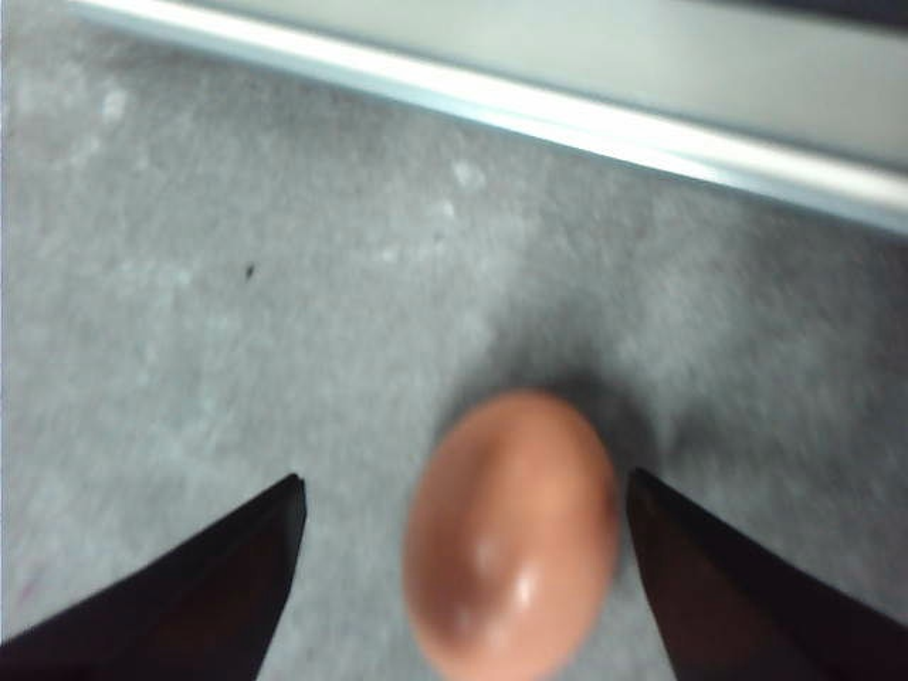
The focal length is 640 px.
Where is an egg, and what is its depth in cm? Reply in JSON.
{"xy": [511, 532], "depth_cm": 12.0}
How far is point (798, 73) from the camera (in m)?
0.102
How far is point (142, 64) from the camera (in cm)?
21.1
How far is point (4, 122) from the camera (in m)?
0.222
